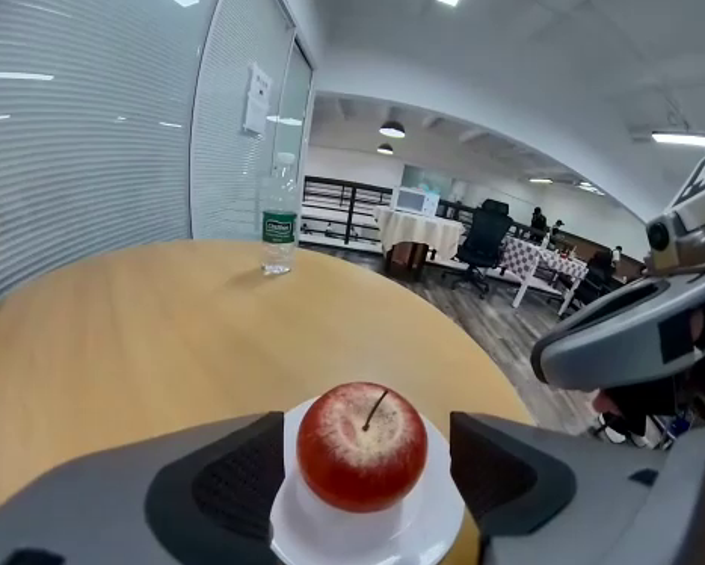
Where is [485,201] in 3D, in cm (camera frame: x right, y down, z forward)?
(162.2, -104.0, 251.9)

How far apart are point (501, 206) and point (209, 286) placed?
3078 millimetres

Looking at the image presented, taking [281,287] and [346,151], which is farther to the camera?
[346,151]

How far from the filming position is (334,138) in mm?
3932

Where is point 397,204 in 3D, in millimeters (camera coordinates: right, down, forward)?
(449, -794, 2242)

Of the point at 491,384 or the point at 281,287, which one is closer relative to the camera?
the point at 491,384

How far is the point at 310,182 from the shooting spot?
3.311 m

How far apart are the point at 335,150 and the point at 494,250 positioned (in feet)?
10.741

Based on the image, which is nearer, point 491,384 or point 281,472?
point 281,472

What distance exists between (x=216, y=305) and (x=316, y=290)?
16.9 cm

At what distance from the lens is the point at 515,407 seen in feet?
0.659

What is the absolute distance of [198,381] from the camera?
0.192m

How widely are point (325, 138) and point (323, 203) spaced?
1528mm

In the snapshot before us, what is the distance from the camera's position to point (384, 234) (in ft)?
7.259

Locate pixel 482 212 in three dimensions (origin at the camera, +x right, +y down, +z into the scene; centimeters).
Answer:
(154.6, -88.2, 247.8)

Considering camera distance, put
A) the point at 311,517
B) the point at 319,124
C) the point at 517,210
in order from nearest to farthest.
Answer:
the point at 311,517 < the point at 319,124 < the point at 517,210

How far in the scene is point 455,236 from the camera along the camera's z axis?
2.198 meters

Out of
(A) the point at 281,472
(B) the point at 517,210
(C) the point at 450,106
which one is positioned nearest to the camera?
(A) the point at 281,472

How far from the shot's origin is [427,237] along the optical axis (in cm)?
210.0

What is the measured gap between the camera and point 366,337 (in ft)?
0.987

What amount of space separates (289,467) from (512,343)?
210.9 cm

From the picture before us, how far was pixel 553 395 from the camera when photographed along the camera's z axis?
109.6cm

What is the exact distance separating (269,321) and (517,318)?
2654mm
